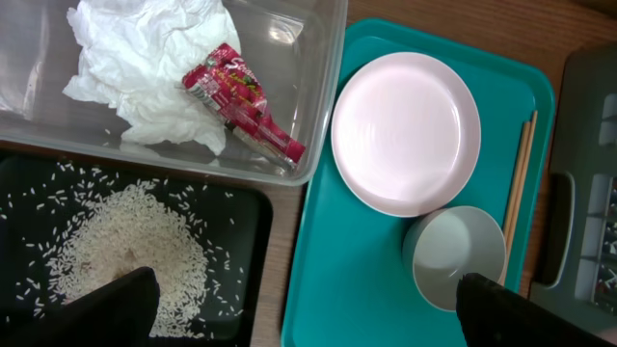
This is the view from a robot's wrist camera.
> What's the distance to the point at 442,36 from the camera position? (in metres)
0.382 m
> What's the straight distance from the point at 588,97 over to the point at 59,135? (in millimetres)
605 mm
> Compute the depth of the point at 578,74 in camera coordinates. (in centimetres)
40.8 cm
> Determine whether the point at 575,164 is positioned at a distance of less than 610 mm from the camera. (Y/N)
Y
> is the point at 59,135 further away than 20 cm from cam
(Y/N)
Y
